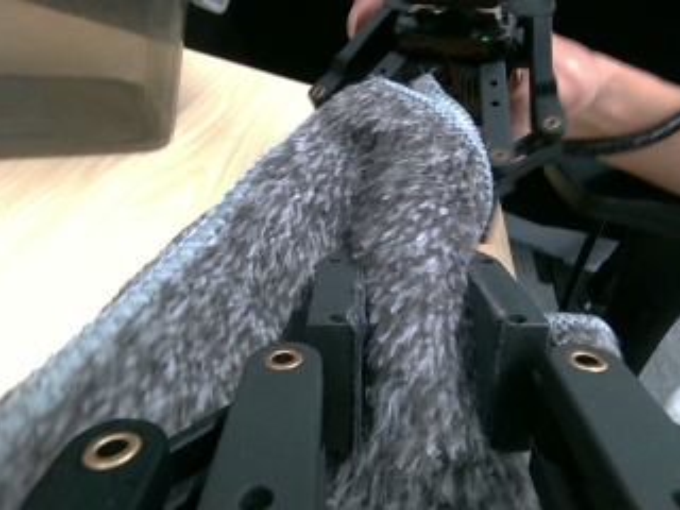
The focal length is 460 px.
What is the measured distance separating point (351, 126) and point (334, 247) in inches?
2.09

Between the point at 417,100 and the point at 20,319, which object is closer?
the point at 417,100

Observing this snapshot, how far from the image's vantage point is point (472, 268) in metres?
0.096

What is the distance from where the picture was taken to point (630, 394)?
6.1cm

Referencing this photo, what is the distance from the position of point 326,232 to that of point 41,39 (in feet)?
0.802

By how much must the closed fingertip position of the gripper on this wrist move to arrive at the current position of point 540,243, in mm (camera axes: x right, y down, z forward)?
(667, -48, 1416)

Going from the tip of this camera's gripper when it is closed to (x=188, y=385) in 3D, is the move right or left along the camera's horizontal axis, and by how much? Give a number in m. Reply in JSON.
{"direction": "left", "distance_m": 0.045}

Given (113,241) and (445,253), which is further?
(113,241)

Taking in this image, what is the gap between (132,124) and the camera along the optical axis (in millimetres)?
321

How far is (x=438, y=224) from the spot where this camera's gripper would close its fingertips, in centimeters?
1.9

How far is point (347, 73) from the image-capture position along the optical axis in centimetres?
20.0

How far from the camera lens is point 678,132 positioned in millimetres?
304

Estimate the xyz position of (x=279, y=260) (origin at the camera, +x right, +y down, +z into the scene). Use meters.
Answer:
(-0.014, 0.001, 0.106)

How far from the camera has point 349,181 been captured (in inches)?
5.24

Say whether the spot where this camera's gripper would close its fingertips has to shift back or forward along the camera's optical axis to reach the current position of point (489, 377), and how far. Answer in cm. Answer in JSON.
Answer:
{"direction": "back", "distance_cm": 3.4}

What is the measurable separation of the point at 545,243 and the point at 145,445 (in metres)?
1.633

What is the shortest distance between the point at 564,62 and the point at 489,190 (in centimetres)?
19.0

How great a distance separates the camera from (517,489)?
3.09 inches

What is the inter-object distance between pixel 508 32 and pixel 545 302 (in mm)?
1349

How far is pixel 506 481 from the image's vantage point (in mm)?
78

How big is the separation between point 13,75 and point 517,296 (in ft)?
1.001

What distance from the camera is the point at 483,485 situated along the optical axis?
0.076 m

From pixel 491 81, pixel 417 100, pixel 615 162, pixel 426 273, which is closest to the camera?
pixel 426 273

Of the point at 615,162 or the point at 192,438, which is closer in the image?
the point at 192,438

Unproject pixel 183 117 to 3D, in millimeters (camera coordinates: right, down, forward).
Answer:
(-128, -113, 388)

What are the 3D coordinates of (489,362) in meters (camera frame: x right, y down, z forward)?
(0.026, 0.019, 0.079)

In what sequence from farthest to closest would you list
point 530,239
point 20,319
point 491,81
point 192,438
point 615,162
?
point 530,239 > point 615,162 > point 20,319 > point 491,81 > point 192,438
